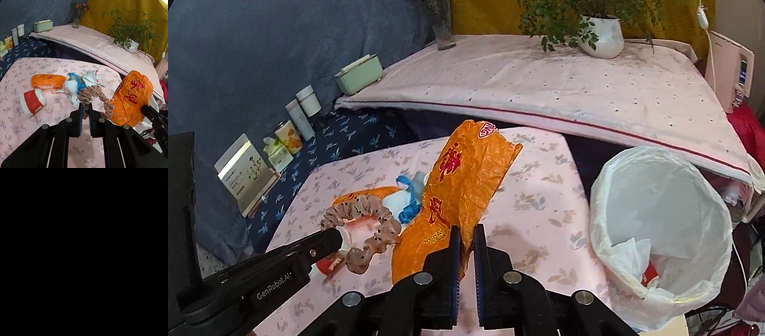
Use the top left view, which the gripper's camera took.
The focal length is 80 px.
From where this photo was taken, how far away is point (130, 56)? [cm] Format: JSON
Answer: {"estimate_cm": 61.2}
Not the pixel distance, the real one: how far is point (130, 56) from the red-and-white paper cup at (33, 101)? [cm] Format: JSON
Answer: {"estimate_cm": 78.2}
What is the distance between the camera and the red-and-white paper cup at (33, 101)? [cm] Format: JSON
Answer: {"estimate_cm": 20.5}
How much more remote from the camera is point (121, 37) than point (148, 82)? [cm] Format: JSON
Answer: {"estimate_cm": 43.9}
Tell me the distance from the viewpoint to point (21, 80). [cm] Format: JSON
Answer: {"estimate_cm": 28.8}
